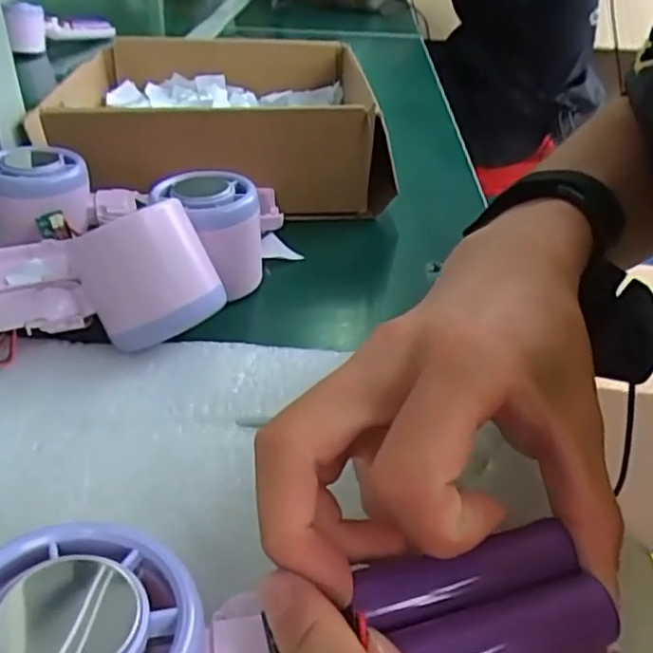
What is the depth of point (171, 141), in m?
0.466
